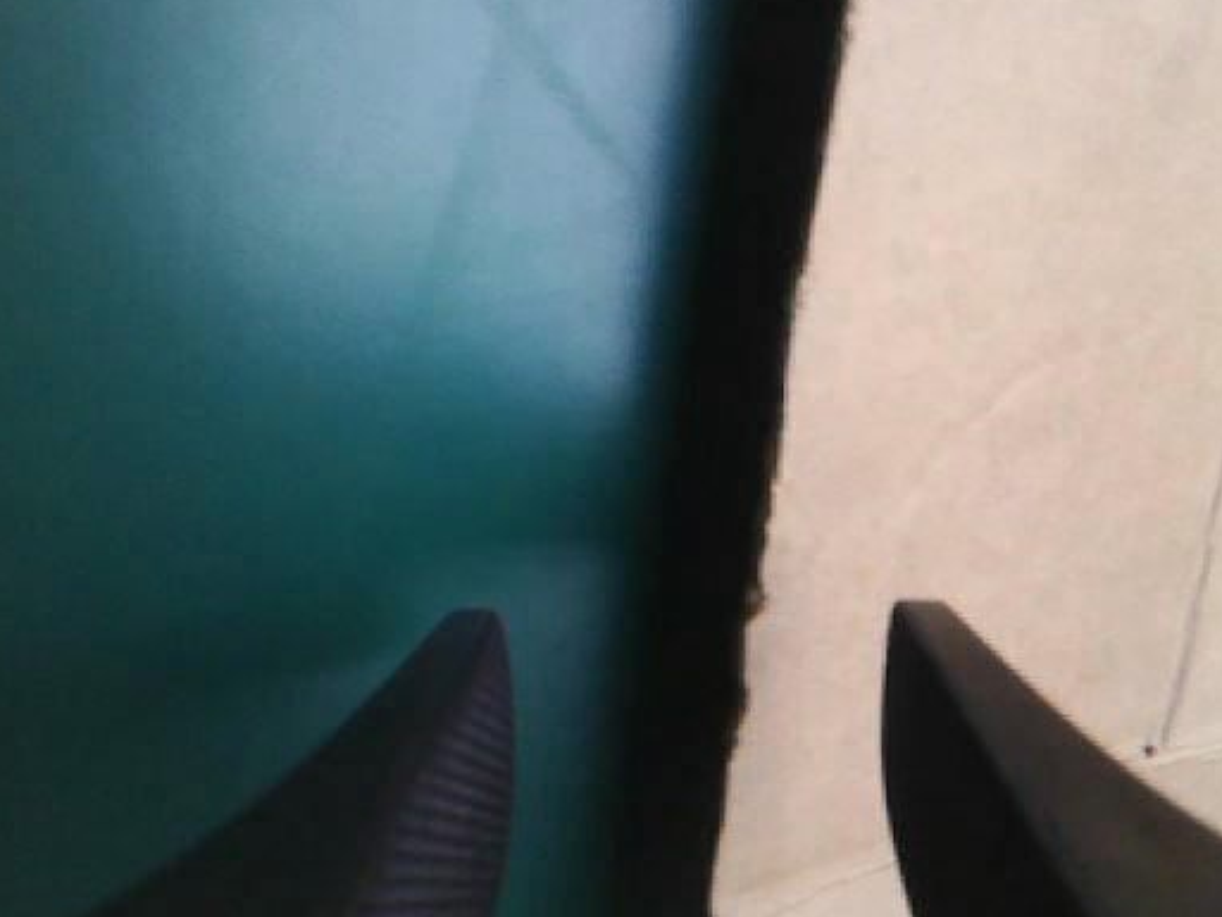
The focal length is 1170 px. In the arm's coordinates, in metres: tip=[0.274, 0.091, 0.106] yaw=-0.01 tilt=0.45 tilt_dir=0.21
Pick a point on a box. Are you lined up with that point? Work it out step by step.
Box: at (1061, 348)
Where the gripper would land: (595, 578)
Gap right in the image ≈ 0.073 m
Gap up in the image ≈ 0.020 m
Image right, in the arm's axes = (cos(yaw), sin(yaw)) = (cos(-0.01), sin(-0.01)) = (1.000, -0.010)
Image up, in the arm's axes = (-sin(yaw), cos(yaw)) = (0.010, 1.000)
Move = gap right × image right + gap up × image up = 0.073 × (1.000, -0.010) + 0.020 × (0.010, 1.000) = (0.073, 0.019) m
Target = tip + move = (0.274, 0.091) + (0.073, 0.019) = (0.347, 0.110) m
Length of the move = √(0.073² + 0.019²) = 0.075 m
Lined up (within 0.02 m)? 0.075 ≥ 0.02, so no
